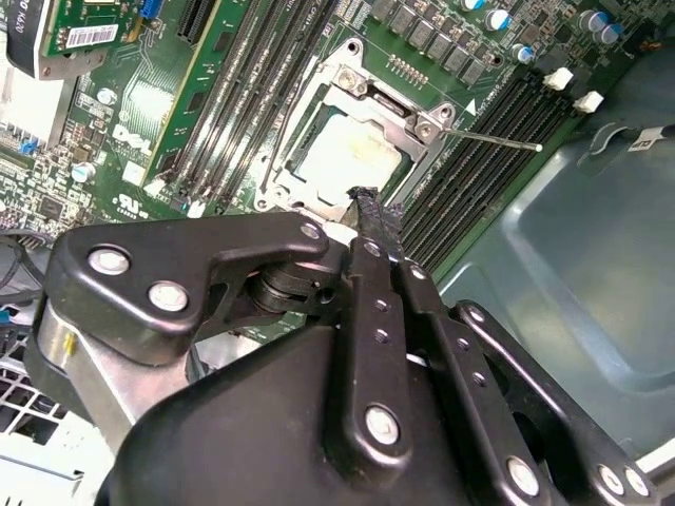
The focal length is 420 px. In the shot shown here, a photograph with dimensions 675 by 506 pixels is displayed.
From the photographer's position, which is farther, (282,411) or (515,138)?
(515,138)

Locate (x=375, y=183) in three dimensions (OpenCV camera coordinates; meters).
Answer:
(0.021, -0.035, 0.222)

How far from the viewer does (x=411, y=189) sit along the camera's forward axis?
230mm

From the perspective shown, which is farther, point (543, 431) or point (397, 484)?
point (543, 431)

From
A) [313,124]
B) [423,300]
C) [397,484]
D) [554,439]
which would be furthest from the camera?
[313,124]

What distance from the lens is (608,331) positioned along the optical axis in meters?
0.152

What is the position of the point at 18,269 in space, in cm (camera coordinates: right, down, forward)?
(-19.5, 1.1, 25.5)

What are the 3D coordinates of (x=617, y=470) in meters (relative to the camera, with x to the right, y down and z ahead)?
(0.057, 0.044, 0.083)

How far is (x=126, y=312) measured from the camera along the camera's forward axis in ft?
0.208

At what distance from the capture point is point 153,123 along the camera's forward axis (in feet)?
0.700

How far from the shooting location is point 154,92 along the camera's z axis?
0.206 metres

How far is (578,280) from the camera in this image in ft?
0.574

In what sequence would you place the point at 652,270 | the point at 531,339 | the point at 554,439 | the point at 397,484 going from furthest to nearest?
the point at 531,339 → the point at 652,270 → the point at 554,439 → the point at 397,484

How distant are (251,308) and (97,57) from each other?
138 millimetres

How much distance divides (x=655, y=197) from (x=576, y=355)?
0.069 meters

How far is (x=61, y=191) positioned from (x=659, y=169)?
291 mm

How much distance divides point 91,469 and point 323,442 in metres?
0.231

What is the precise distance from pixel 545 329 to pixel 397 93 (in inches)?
5.04

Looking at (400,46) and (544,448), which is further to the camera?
(400,46)

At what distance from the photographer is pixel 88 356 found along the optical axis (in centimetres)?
6.7

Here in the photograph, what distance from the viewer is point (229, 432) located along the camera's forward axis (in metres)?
0.057

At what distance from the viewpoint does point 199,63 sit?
17.4 cm

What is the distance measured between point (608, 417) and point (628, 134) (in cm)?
12.7
